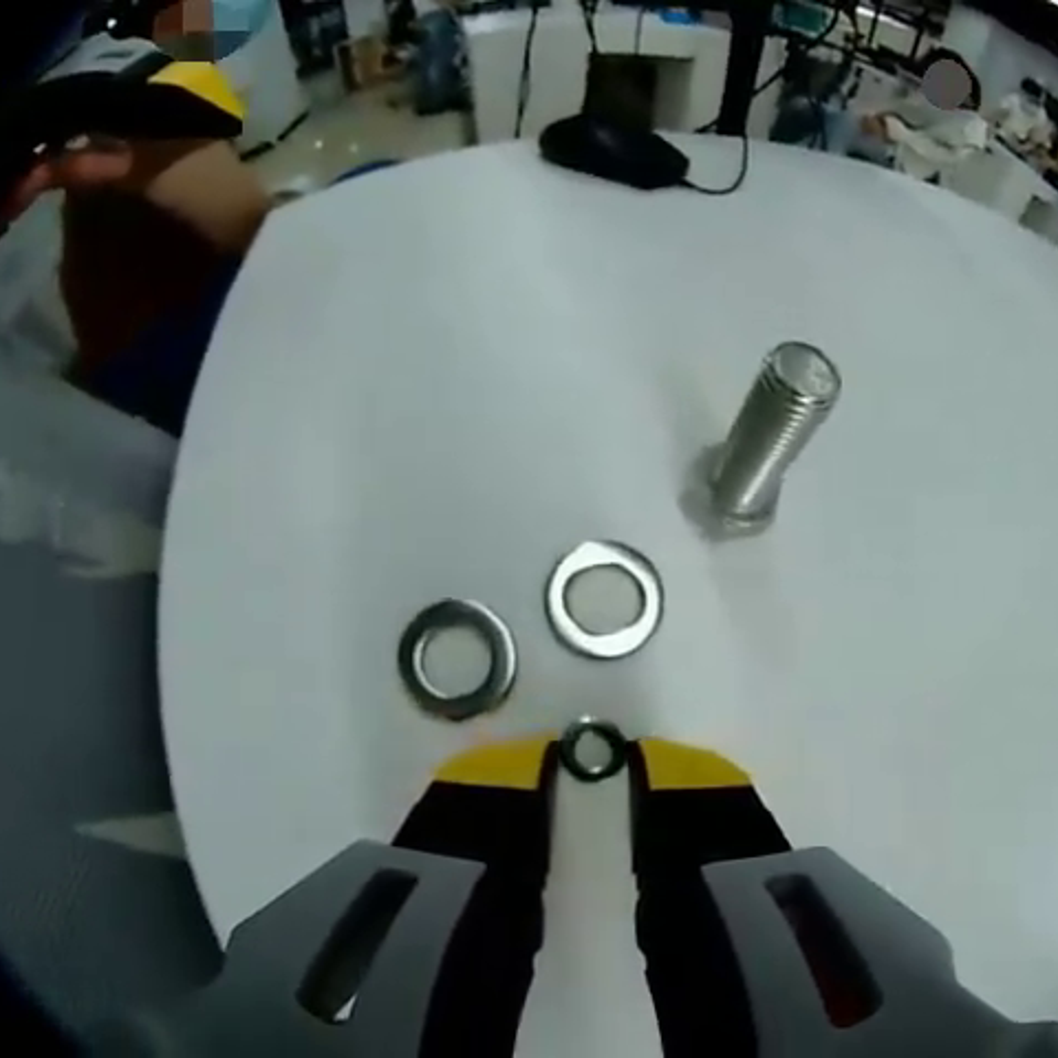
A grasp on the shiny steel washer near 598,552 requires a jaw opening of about 3.5 centimeters.
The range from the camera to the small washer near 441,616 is 13.7 centimeters.
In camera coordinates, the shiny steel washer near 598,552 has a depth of 14.5 centimeters.
